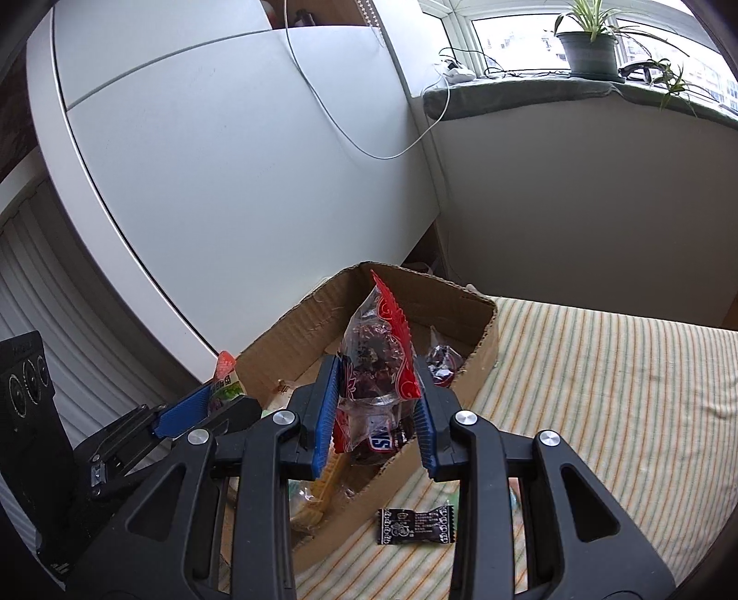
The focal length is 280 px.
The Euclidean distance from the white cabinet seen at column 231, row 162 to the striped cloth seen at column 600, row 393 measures 442 millimeters.
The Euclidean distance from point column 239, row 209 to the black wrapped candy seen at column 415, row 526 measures 364 millimeters.
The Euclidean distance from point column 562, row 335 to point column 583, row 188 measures 455 millimeters.
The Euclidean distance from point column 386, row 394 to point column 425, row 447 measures 28 millimeters.
